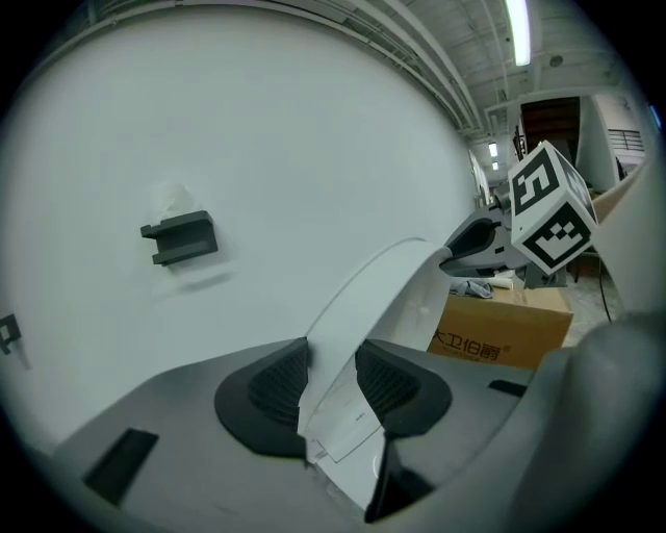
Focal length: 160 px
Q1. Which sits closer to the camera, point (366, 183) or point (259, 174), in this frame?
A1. point (259, 174)

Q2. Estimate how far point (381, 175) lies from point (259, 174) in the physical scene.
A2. about 23.6 inches

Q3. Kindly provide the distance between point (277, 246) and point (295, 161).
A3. about 12.1 inches

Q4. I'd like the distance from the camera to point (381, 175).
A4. about 28.7 inches

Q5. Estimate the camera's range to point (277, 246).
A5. about 19.2 inches

